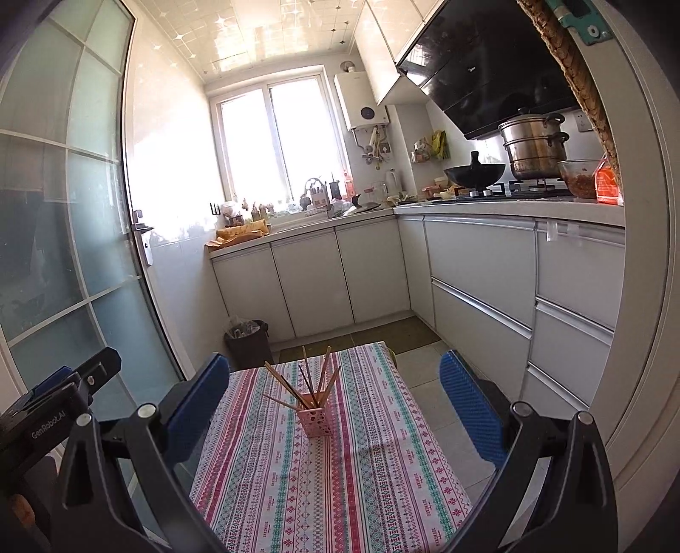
Check whether the distance from the camera to the surface at (188,437) is below 3 centimeters. Return a boolean. -> False
Say the depth of the surface at (141,403). (in centimeters) A rough figure will do. Tell me briefly. -> Looks like 46 centimeters.
Depth of the surface at (530,130) from the viewer? (in centimeters) A rough figure will do. Tell me briefly. -> 58 centimeters, roughly.
Say how much deeper the surface at (161,158) sits than the surface at (221,432). (in centimeters) A rough figure will do. Tell me briefly. -> Looks like 33 centimeters.
